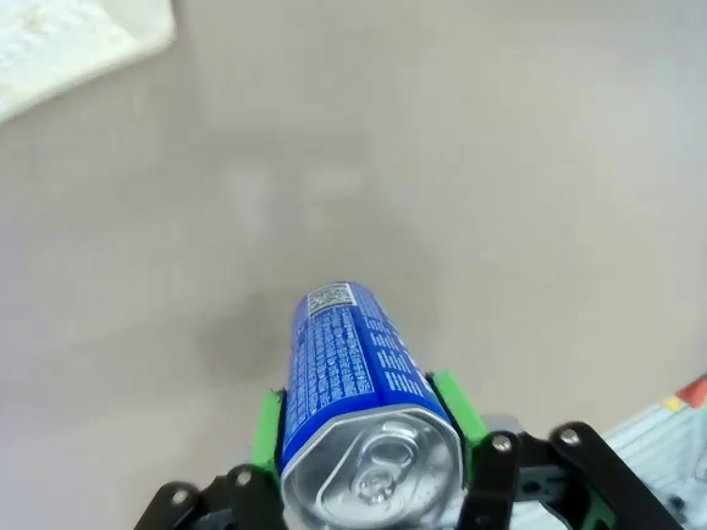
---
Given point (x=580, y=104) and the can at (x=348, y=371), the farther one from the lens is point (x=580, y=104).
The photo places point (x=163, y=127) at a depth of nine inches.
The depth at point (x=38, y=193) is nine inches.
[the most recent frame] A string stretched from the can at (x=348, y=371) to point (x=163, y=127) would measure eight inches.
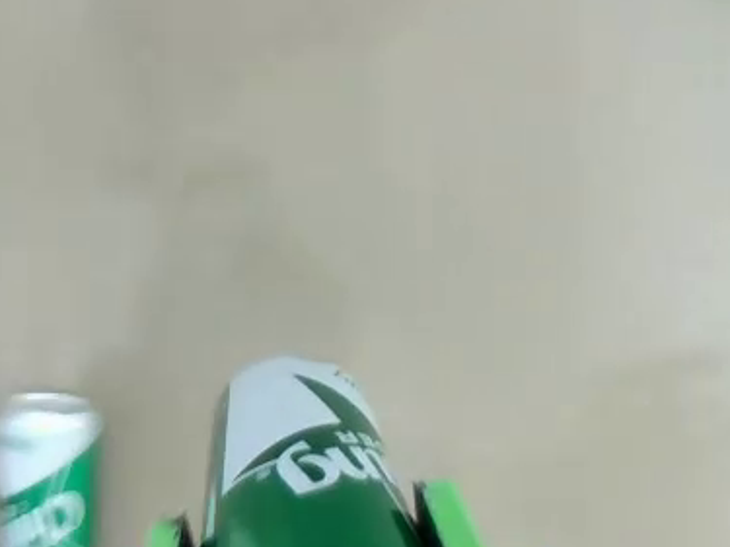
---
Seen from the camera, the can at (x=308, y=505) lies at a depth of five inches.
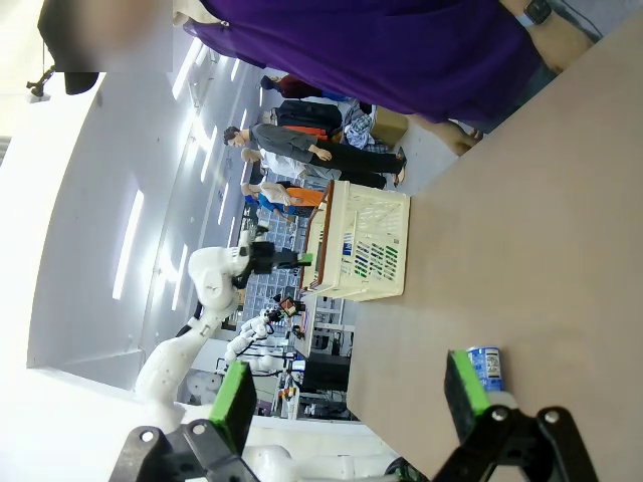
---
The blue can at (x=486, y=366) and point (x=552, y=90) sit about fifteen inches from each other.
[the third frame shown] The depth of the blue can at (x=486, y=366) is sixteen inches.
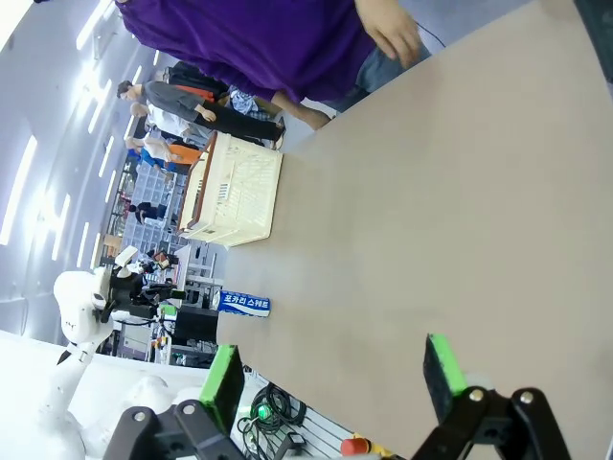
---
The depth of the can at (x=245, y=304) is thirty-two inches.
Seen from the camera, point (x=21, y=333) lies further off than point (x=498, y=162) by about one hundred ten inches.
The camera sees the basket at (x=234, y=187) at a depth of thirty-five inches.
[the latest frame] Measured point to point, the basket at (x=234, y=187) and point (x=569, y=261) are thirty-one inches apart.
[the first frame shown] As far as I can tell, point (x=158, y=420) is ten inches from the camera.
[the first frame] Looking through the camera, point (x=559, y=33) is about ten inches away.
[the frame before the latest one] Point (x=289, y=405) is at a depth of one hundred thirty-one inches.
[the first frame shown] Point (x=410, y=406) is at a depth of four inches.
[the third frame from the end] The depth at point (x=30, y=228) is fourteen inches.
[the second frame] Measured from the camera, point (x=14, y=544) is thirteen inches away.
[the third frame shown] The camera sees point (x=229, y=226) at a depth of two hundred twenty-two inches.
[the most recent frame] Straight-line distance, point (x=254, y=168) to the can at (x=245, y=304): fourteen inches.
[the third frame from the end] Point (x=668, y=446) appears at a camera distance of twenty inches.
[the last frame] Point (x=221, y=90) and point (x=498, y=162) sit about one hundred sixty-two inches from each other.
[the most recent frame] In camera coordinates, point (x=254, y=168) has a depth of thirty-six inches.
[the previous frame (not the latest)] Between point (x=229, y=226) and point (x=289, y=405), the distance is one hundred twenty-six inches.
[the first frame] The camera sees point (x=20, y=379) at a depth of ten inches.
